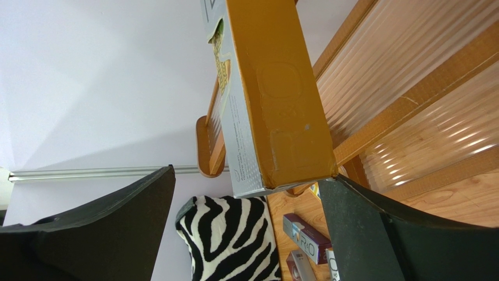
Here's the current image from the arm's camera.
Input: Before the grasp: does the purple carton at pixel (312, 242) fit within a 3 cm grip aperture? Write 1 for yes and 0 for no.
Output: 0
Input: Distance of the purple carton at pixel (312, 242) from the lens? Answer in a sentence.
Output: The camera is 58.4 cm from the purple carton at pixel (312, 242).
